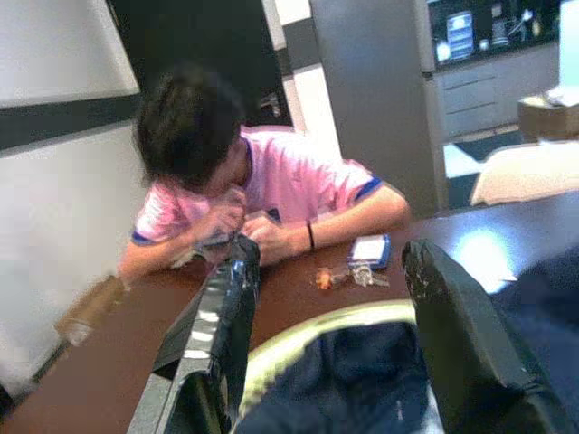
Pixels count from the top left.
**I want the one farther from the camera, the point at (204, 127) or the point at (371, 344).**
the point at (204, 127)

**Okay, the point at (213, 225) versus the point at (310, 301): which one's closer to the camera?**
the point at (310, 301)

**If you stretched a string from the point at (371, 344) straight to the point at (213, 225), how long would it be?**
about 41.2 cm

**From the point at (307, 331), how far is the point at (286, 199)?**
about 46.9 cm

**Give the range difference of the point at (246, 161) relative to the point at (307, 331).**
about 41.1 cm

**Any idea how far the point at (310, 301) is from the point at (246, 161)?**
about 33.2 cm

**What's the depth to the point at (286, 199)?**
about 77.0 cm

